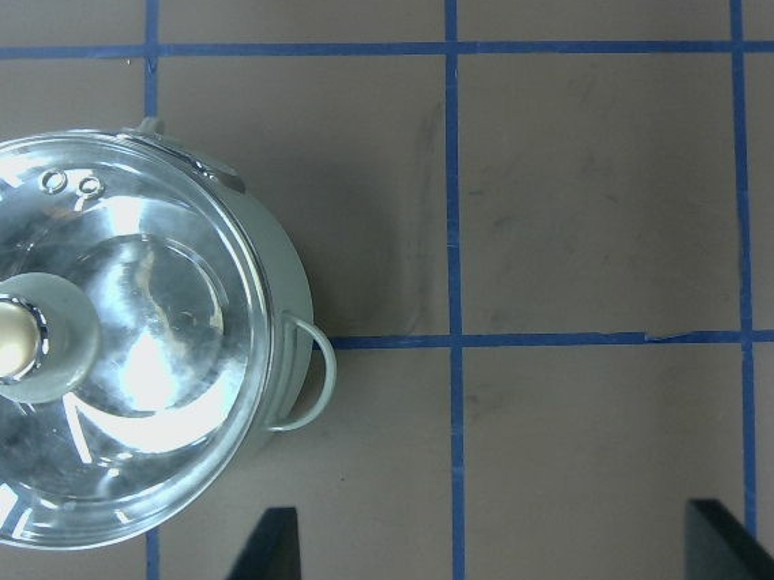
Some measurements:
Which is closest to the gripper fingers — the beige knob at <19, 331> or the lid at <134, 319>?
The beige knob.

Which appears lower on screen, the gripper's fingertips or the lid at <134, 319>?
The gripper's fingertips.

